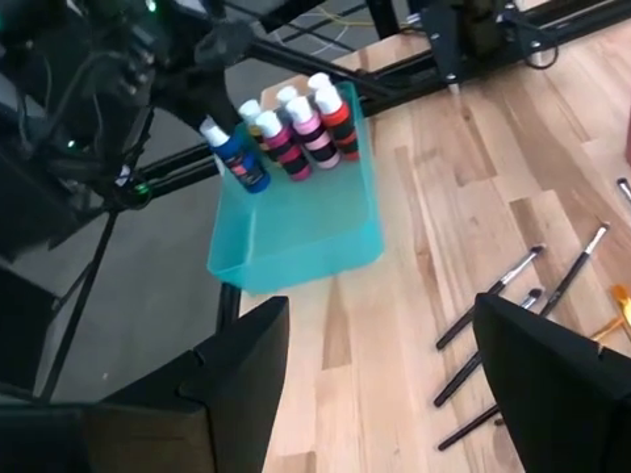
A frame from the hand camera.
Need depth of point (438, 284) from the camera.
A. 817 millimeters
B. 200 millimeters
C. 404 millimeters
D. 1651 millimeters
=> C
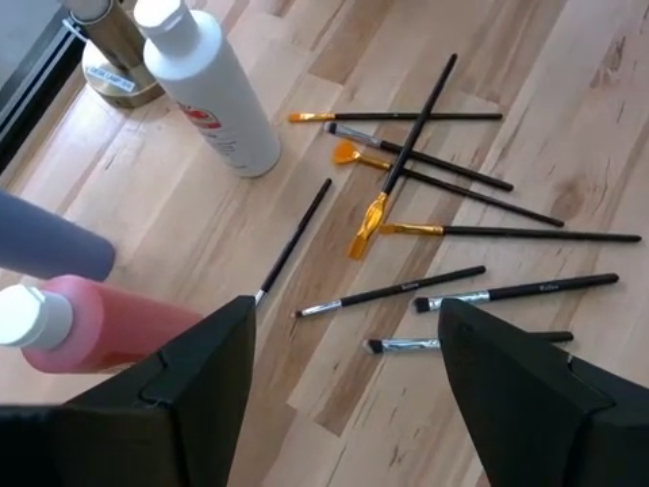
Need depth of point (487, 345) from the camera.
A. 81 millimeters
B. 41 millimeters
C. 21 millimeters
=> A
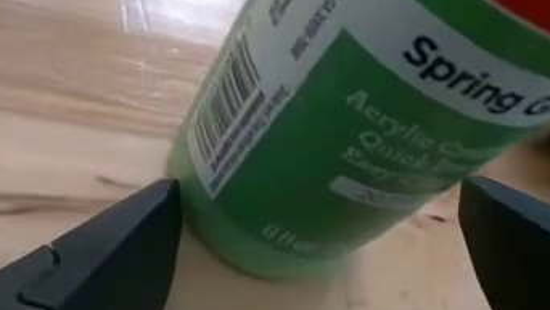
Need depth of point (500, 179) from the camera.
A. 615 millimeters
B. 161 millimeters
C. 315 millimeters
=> B
